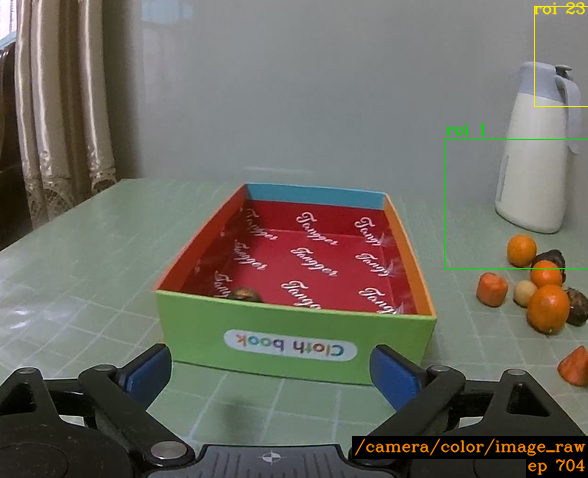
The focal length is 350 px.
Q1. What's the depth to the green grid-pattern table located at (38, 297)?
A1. 267 millimetres.

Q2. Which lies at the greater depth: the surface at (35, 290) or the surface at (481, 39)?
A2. The surface at (481, 39).

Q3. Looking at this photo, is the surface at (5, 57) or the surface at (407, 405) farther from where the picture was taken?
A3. The surface at (5, 57).

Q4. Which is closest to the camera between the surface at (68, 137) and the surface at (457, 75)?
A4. The surface at (457, 75).

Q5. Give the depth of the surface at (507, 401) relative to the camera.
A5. 71 millimetres.

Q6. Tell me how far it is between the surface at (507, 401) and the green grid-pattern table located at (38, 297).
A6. 360 millimetres.

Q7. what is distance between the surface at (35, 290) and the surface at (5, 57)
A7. 684 millimetres.

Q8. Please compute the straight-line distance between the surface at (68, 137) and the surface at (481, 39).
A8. 817 millimetres.

